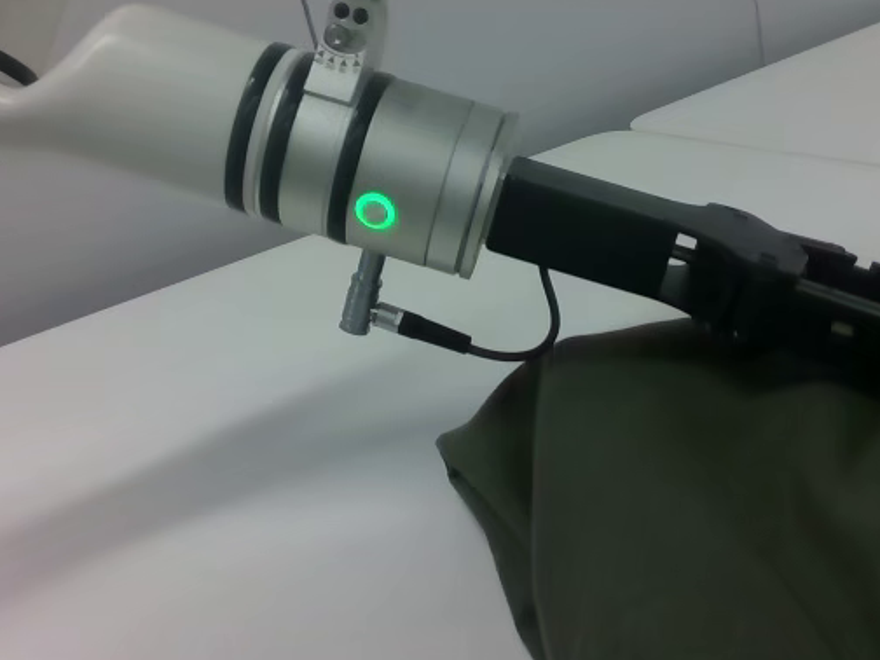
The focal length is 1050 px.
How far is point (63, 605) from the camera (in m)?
0.379
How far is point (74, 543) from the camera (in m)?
0.419
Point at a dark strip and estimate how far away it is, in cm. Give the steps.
Pixel: (376, 88)
Opposite edges: (330, 237), (378, 73)
Size in the image = √((378 − 330)² + (237 − 73)²) = 171 px
Physical size ≈ 5.4 cm
Depth = focal length × physical size ÷ size in the image = 1050 × 5.4 ÷ 171 = 33.2 cm
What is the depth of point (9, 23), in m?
0.329
